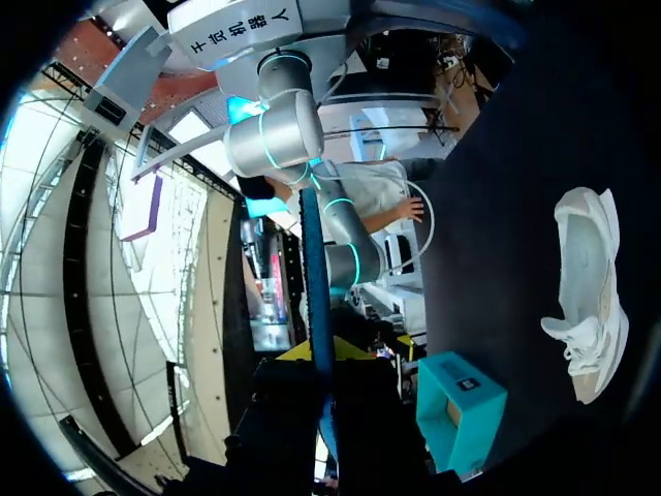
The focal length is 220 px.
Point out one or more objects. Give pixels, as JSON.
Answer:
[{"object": "narrow blue strip", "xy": [315, 269]}]

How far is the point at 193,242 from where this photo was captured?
4.983m

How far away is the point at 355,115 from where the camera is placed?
180.6cm

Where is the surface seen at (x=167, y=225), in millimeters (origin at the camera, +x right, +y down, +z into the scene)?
(-3885, -653, 4208)

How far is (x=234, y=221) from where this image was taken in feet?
20.563

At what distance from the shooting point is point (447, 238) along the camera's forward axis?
67.0 cm

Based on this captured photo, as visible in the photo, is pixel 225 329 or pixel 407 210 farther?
pixel 225 329

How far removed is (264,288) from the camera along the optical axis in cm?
631.2

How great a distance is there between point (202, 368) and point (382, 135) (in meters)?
6.222

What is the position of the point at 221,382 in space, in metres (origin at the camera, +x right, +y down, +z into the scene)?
(-2.893, 3.505, 4.617)

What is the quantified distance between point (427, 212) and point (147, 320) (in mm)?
5454

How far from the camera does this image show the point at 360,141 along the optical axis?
2328 mm

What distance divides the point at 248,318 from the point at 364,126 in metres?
6.009

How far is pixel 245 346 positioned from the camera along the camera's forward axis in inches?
228.54

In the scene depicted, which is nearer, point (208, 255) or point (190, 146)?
point (190, 146)

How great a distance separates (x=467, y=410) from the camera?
31.1cm

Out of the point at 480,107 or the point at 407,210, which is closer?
the point at 407,210

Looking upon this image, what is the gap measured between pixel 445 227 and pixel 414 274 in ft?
8.357
